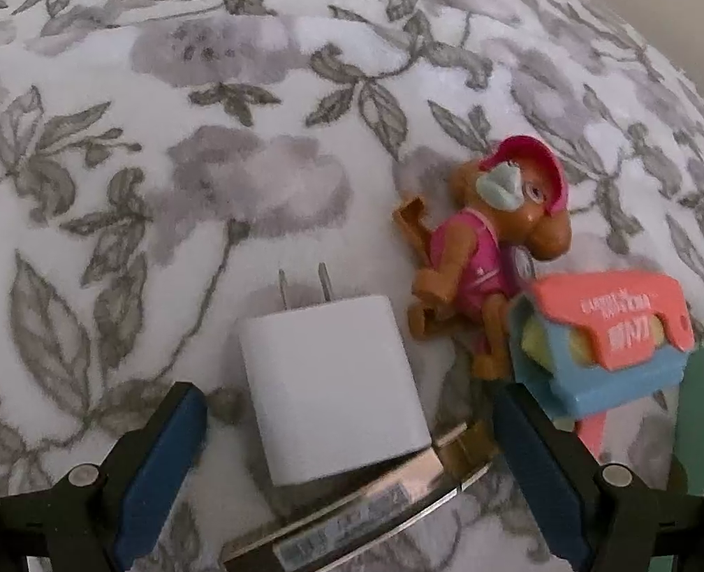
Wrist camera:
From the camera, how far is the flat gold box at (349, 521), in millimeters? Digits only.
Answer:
96
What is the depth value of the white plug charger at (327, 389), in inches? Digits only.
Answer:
4.0
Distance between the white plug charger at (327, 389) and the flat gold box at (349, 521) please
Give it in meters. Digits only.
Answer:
0.035
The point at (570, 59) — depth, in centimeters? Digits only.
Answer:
21.6
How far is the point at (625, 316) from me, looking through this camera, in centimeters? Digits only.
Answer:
10.8
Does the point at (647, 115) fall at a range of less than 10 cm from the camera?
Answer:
nope
